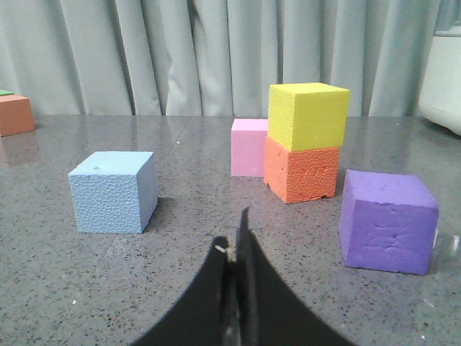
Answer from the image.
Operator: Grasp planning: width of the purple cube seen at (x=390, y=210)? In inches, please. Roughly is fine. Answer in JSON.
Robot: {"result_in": 3}
